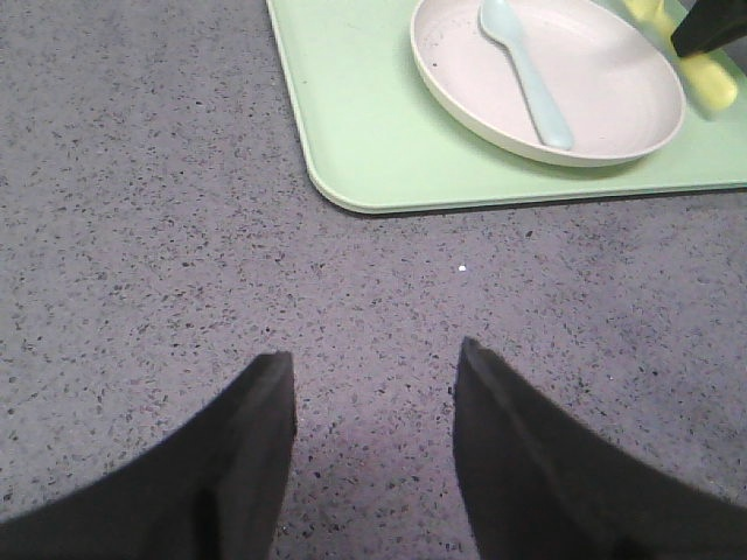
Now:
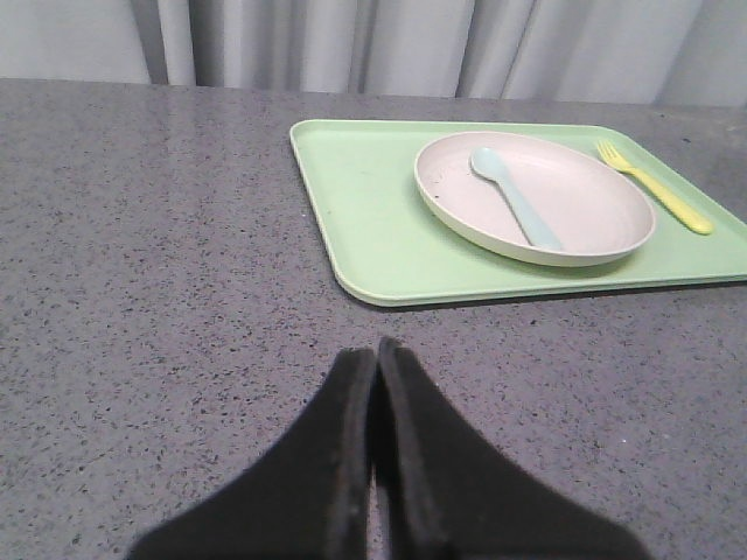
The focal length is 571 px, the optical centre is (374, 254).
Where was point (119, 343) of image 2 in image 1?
[51, 253]
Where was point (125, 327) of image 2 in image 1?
[57, 232]
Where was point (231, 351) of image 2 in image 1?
[184, 266]
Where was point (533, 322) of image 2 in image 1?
[530, 234]
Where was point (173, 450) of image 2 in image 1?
[116, 390]
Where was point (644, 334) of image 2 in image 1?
[649, 250]
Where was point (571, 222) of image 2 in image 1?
[587, 104]
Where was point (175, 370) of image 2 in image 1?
[118, 289]
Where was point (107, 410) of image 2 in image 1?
[39, 339]
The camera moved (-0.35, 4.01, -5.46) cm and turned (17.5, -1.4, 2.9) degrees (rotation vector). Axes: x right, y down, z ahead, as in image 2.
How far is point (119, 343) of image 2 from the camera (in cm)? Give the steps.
In image 1: (51, 253)
Lens distortion: small
Without the rotation = (51, 253) rotated by (-17.5, 1.4, -2.9) degrees = (58, 449)
Shift in y = 449 - 343 = 106 px
Pixels from centre = 449 - 254 = 195 px
Depth = (focal length × move down - pixels from centre × move ahead) / shift = (571 × 4.01 - 195 × (-5.46)) / 106 = (2289.71 - (-1064.7)) / 106 = 3354.41 / 106 = 31.6 cm
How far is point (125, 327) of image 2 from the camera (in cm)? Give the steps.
In image 1: (57, 232)
Lens distortion: small
Without the rotation = (57, 232) rotated by (-17.5, 1.4, -2.9) degrees = (67, 426)
Shift in y = 426 - 327 = 99 px
Pixels from centre = 426 - 254 = 172 px
Depth = (focal length × move down - pixels from centre × move ahead) / shift = (571 × 4.01 - 172 × (-5.46)) / 99 = (2289.71 - (-939.12)) / 99 = 3228.83 / 99 = 32.6 cm
